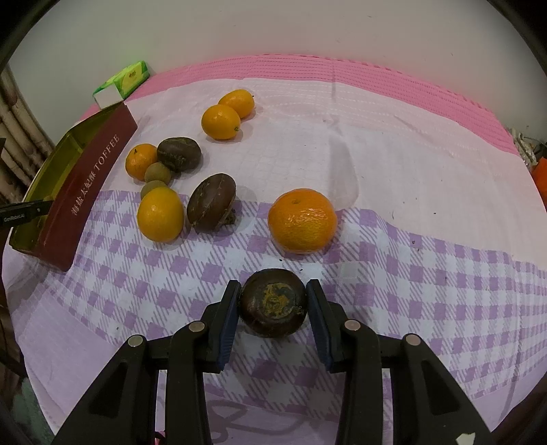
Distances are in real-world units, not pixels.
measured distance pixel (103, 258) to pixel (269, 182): 16.4 cm
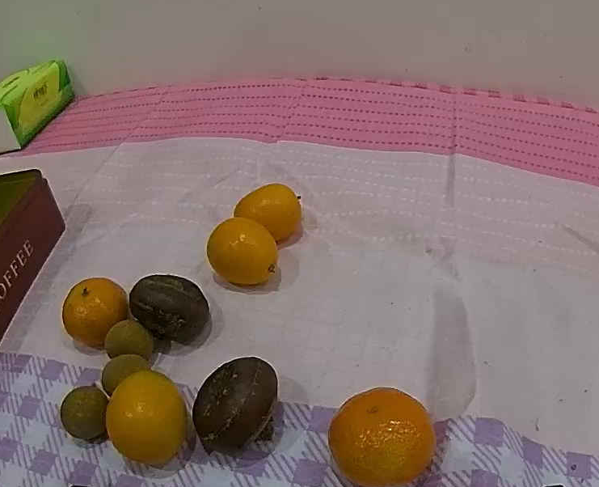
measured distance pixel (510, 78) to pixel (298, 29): 22.1 cm
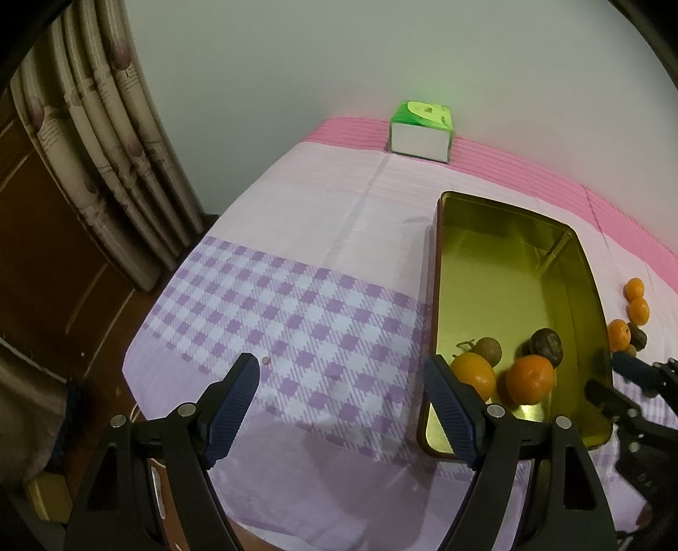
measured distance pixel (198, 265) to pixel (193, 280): 2.0 cm
